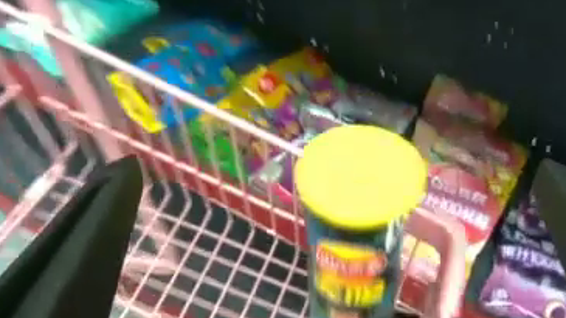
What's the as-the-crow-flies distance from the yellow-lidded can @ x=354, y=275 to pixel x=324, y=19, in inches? Looks like 21.4 inches.
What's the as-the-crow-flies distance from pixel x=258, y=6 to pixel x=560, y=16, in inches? Looks like 16.8 inches.
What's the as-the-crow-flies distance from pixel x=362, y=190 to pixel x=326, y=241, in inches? Looks like 1.4 inches.
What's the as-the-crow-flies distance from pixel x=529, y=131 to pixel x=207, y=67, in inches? Looks like 18.4 inches.
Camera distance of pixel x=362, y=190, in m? 0.262 meters, roughly.
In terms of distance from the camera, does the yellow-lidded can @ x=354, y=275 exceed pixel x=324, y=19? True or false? False
